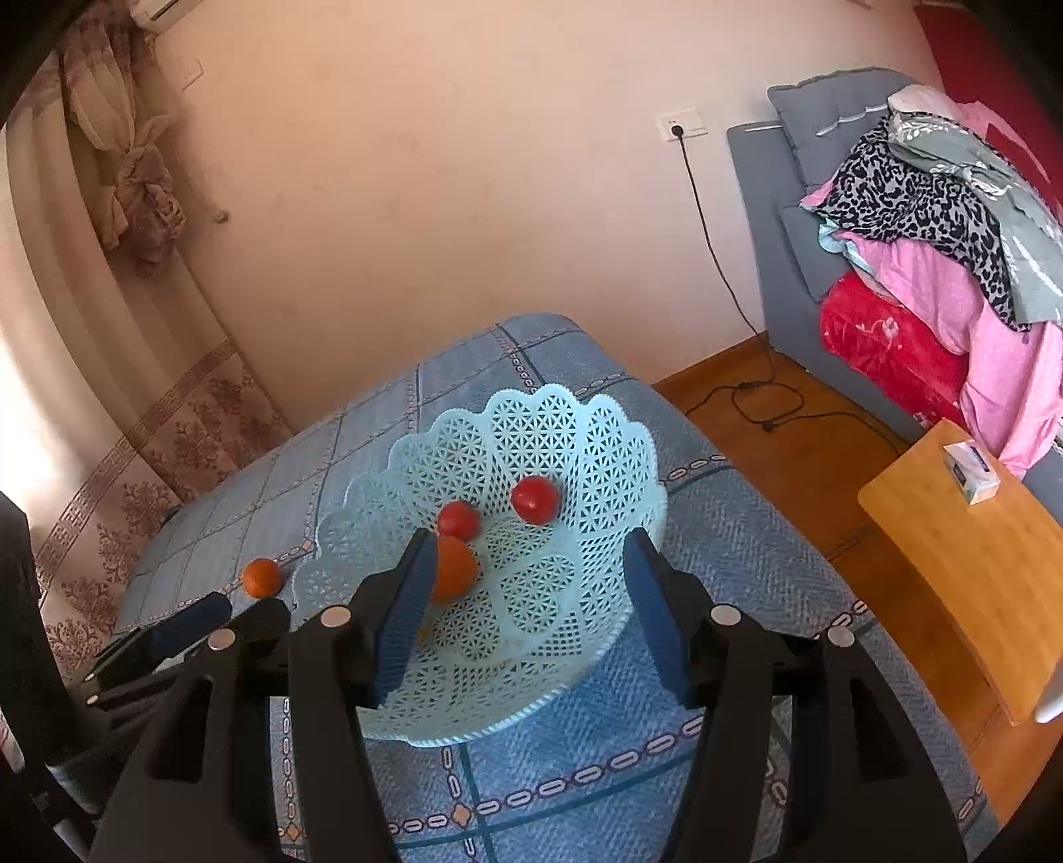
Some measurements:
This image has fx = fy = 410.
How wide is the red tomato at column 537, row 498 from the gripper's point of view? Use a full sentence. To grasp the red tomato at column 537, row 498, the gripper must open about 2.9 cm.
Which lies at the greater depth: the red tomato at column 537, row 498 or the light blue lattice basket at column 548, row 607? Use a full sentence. In terms of distance to the camera, between the red tomato at column 537, row 498 and the light blue lattice basket at column 548, row 607 the larger belongs to the red tomato.
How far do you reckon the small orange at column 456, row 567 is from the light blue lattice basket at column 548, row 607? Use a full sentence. Going straight from the small orange at column 456, row 567 to the light blue lattice basket at column 548, row 607 covers 5.2 cm.
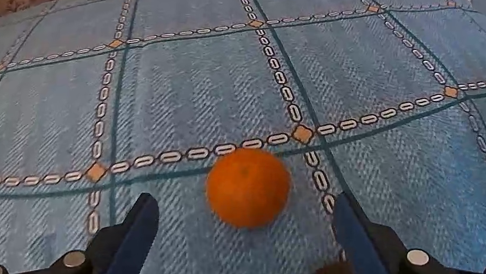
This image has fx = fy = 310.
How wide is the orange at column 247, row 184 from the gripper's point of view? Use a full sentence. To grasp the orange at column 247, row 184, the gripper must open about 3.8 cm.
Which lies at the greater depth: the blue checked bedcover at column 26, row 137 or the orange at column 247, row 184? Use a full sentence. In terms of distance to the camera, between the blue checked bedcover at column 26, row 137 and the orange at column 247, row 184 the larger belongs to the blue checked bedcover.
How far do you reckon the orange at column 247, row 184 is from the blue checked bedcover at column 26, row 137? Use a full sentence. Going straight from the orange at column 247, row 184 to the blue checked bedcover at column 26, row 137 covers 16.3 cm.
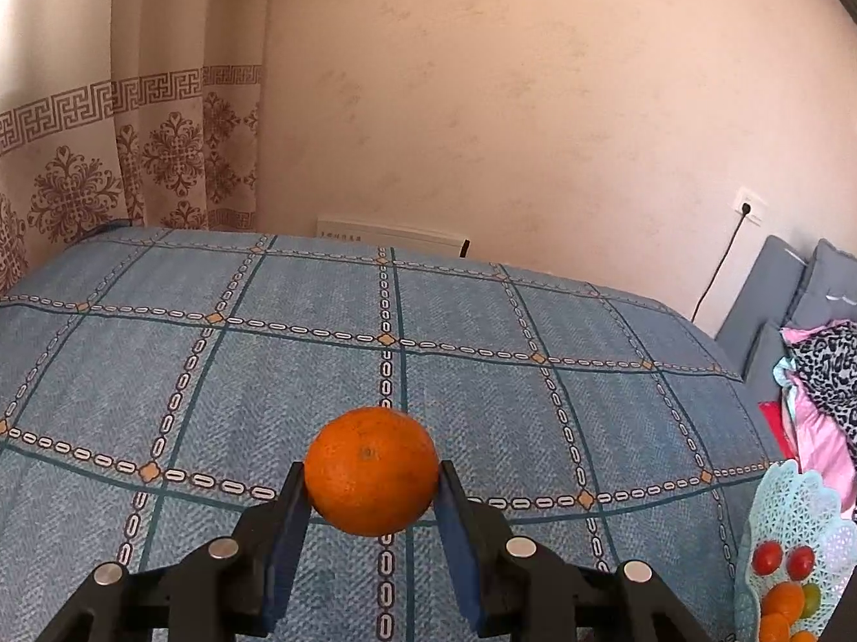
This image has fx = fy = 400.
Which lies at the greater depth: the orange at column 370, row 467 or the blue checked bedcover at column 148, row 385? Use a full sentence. In terms of distance to the camera, between the orange at column 370, row 467 and the blue checked bedcover at column 148, row 385 the larger belongs to the blue checked bedcover.
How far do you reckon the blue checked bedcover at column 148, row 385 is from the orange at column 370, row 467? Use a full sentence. Going straight from the blue checked bedcover at column 148, row 385 to the orange at column 370, row 467 covers 18.5 cm.
